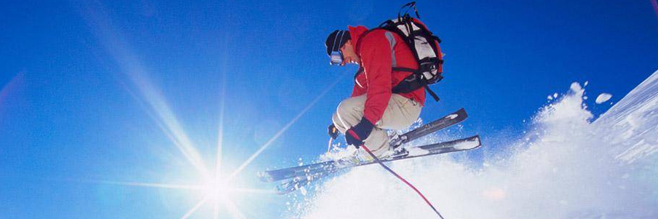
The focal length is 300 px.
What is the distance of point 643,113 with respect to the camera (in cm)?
1066

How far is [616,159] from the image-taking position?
686cm

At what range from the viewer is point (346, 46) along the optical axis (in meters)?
4.16

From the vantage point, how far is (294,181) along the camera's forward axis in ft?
21.7

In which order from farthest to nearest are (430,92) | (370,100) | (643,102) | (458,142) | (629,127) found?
1. (643,102)
2. (629,127)
3. (458,142)
4. (430,92)
5. (370,100)

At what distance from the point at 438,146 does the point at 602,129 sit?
37.1 feet

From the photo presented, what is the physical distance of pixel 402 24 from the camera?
154 inches

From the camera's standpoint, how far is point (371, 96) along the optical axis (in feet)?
11.3

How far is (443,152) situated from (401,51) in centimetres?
290

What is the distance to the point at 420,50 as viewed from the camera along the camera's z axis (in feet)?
12.6

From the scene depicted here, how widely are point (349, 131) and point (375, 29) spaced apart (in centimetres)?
133

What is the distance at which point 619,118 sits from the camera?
1281 cm

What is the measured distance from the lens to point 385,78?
3.38 metres

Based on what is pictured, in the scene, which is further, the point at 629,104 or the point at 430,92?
the point at 629,104

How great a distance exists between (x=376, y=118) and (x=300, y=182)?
3.70 metres

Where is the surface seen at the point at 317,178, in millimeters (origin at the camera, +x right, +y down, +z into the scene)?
(-240, 1509, 6510)

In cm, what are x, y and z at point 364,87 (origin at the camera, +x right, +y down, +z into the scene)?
(56, -34, 469)

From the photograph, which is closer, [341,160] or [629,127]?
[341,160]

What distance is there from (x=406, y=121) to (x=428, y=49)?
1.05m

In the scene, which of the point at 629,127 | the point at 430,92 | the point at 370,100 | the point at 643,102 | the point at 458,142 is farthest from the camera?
the point at 643,102

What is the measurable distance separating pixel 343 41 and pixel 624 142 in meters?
8.60

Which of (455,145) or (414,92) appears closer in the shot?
(414,92)

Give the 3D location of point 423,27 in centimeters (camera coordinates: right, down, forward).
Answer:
(123, -107, 388)
